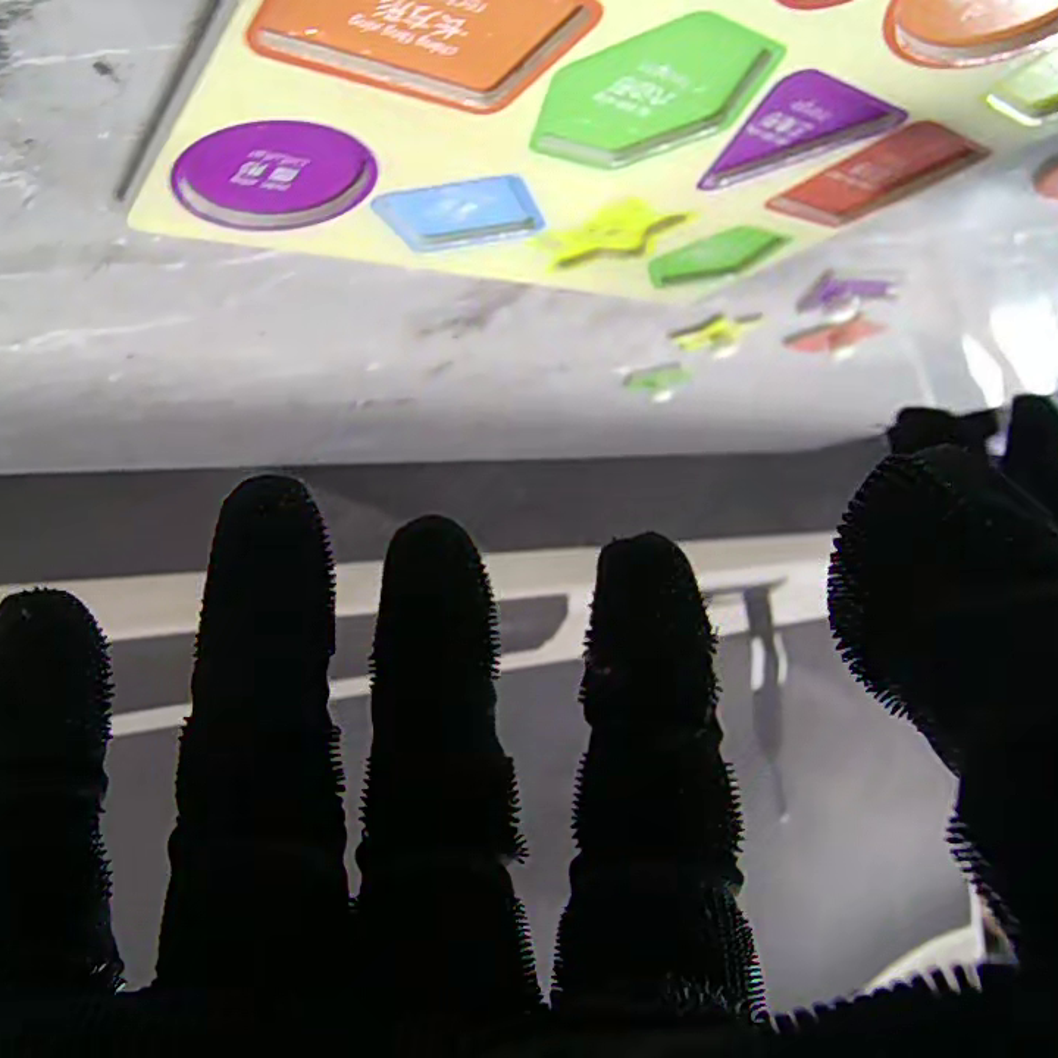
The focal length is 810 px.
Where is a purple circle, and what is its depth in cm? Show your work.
Position in the image: (269, 174)
Endpoints: (172, 175), (376, 175)
Span in pixels = 376 - 172 = 204 px
Physical span ≈ 5.0 cm
Distance = focal length · physical span / span in pixels = 810 · 5.0 / 204 = 19.9 cm
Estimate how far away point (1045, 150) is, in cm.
25.1
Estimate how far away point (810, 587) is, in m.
0.94
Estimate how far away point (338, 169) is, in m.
0.20
